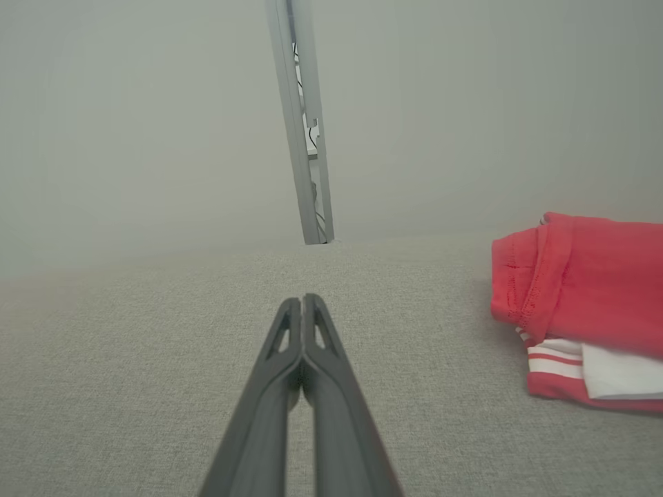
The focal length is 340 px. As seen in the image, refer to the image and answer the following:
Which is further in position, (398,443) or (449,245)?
(449,245)

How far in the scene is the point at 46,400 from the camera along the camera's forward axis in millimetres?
242

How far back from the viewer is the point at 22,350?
0.31m

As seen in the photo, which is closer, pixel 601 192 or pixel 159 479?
pixel 159 479

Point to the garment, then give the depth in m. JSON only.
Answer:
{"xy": [621, 304], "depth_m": 0.235}

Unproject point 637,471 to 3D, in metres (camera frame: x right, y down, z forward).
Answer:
(0.161, 0.117, 0.177)

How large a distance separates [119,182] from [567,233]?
82.3cm

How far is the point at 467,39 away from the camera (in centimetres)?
63.1

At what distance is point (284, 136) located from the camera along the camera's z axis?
700mm

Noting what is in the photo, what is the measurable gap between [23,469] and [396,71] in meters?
0.73

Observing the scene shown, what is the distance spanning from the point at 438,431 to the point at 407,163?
602 mm

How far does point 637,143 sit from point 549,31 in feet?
0.92

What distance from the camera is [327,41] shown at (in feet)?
2.09

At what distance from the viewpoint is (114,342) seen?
11.95 inches

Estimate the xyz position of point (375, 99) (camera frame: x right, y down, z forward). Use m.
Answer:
(0.080, -0.282, 0.675)

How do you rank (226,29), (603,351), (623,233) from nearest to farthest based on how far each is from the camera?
(603,351) < (623,233) < (226,29)

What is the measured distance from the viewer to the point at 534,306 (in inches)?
9.50

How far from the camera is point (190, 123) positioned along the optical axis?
689mm
